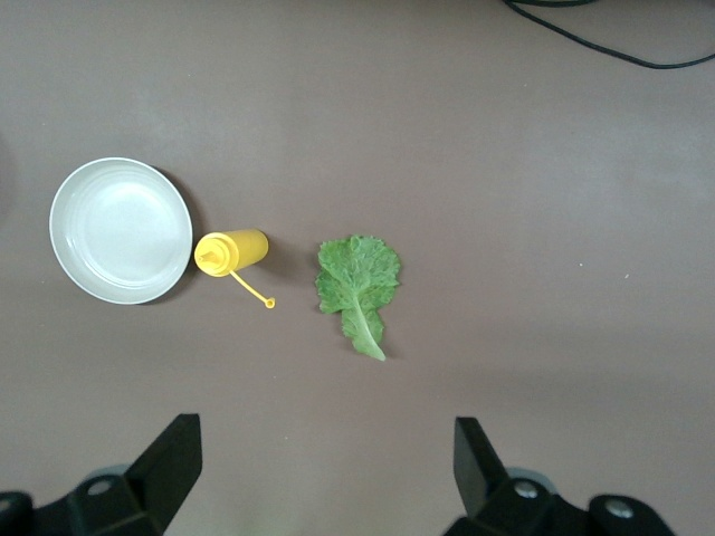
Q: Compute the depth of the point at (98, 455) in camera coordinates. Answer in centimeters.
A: 66.4 centimetres
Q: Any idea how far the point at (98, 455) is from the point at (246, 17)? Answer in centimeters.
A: 67.6 centimetres
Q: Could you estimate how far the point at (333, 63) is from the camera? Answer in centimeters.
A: 56.3 centimetres
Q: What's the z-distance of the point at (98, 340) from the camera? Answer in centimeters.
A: 63.5 centimetres
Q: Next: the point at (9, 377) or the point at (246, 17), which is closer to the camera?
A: The point at (246, 17)
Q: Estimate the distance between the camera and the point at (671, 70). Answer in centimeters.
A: 54.8 centimetres
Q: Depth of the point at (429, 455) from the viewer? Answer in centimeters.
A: 64.2 centimetres
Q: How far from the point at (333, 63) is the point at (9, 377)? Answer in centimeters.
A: 66.6 centimetres
